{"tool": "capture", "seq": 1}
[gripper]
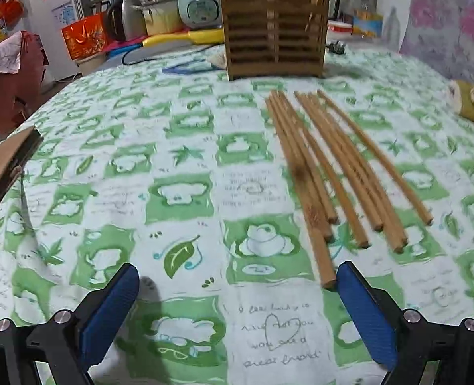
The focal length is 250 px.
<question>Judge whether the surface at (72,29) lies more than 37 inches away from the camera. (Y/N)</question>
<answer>Y</answer>
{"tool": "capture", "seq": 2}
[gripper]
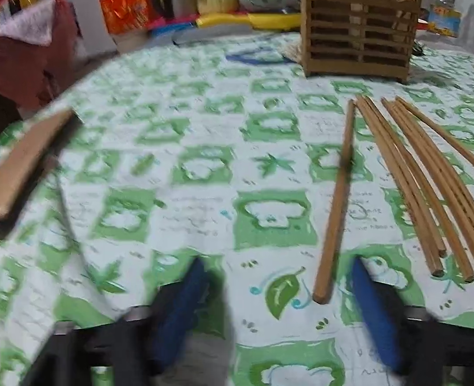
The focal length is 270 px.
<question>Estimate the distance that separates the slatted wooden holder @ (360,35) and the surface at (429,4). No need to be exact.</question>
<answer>Straight line: 27 inches.</answer>
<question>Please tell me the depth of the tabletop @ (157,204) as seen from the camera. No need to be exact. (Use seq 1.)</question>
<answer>Somewhere near 6 inches.</answer>
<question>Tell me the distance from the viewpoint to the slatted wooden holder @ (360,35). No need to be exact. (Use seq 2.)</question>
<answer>It's 10 inches away.</answer>
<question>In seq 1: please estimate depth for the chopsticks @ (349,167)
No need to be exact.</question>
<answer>Looks like 7 inches.</answer>
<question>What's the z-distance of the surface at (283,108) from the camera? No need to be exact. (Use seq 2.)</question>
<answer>10 inches from the camera.</answer>
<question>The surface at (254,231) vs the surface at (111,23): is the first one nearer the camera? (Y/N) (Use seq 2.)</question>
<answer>Y</answer>
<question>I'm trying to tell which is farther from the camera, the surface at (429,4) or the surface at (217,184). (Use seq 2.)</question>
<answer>The surface at (429,4) is the more distant one.</answer>
